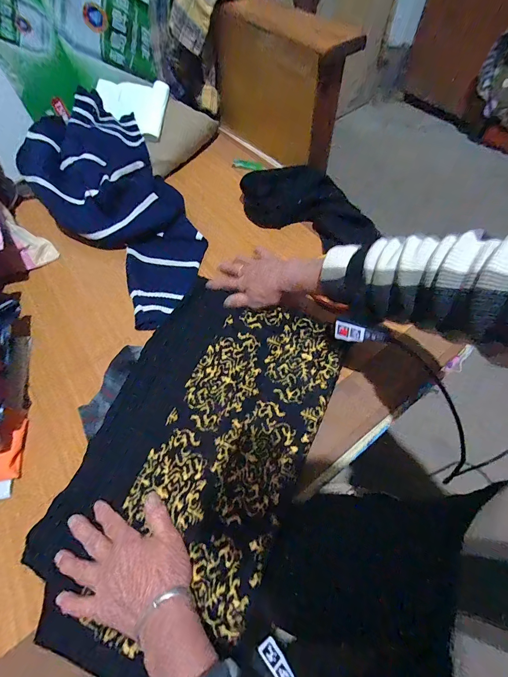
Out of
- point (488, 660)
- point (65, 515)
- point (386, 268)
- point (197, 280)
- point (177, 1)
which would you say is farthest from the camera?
point (177, 1)

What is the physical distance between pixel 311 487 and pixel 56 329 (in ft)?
1.57

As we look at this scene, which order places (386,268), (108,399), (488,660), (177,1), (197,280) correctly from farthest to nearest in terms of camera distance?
1. (177,1)
2. (197,280)
3. (108,399)
4. (386,268)
5. (488,660)

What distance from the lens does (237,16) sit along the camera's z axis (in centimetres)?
61.1

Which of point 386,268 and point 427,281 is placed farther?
point 386,268

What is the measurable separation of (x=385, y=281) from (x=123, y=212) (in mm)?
511

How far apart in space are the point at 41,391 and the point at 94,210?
0.35m

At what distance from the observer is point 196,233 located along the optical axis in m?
0.62

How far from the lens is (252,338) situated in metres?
0.48

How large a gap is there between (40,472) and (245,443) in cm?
28.9

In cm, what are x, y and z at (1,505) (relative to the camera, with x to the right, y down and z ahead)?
(-33.1, 21.9, 40.7)

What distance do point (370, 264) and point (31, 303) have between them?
57.9 centimetres

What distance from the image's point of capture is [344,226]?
2.065 ft

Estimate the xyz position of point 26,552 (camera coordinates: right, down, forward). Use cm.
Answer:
(-27.1, 25.5, 36.9)

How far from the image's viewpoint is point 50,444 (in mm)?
441

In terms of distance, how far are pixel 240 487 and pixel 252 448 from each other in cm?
4.6

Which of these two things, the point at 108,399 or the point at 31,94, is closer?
the point at 108,399

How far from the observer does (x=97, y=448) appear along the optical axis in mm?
422

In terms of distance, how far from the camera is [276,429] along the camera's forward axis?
39.4 centimetres

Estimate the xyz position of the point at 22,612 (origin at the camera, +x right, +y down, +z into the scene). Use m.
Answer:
(-0.260, 0.308, 0.349)

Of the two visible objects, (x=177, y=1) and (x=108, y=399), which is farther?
(x=177, y=1)

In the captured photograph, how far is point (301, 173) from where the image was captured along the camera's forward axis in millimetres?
624

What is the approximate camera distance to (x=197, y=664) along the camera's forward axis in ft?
0.84
